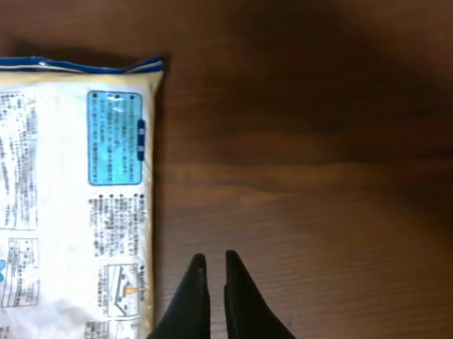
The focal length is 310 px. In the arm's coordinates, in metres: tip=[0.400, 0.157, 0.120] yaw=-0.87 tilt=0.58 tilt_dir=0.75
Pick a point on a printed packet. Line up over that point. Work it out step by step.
Printed packet: pixel (47, 269)
Spot straight below the gripper: (213, 242)
Offset right in the image ≈ -0.104 m
Offset up in the image ≈ -0.016 m
Image right, in the arm's axes = (cos(yaw), sin(yaw)) = (cos(-0.87), sin(-0.87)) = (0.645, -0.764)
Image up, in the arm's axes = (-sin(yaw), cos(yaw)) = (0.764, 0.645)
Move = offset right × image right + offset up × image up = -0.104 × (0.645, -0.764) + (-0.016) × (0.764, 0.645) = (-0.079, 0.069) m
Target = tip + move = (0.400, 0.157) + (-0.079, 0.069) = (0.321, 0.226) m
Distance to move = √((-0.079)² + 0.069²) = 0.105 m
Lined up before moving (within 0.02 m)? 0.105 ≥ 0.02, so no
